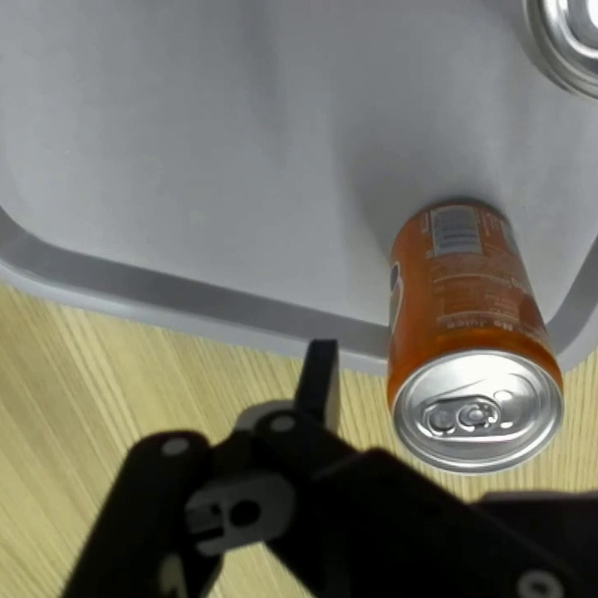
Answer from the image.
Query: Width of the orange can at (463,291) please. No need to be exact.
Result: The span of the orange can at (463,291) from edge to edge is 53 millimeters.
Query: How far into the scene is the orange can at (463,291), counting from the camera? No need to be exact.
Result: The depth of the orange can at (463,291) is 205 millimeters.
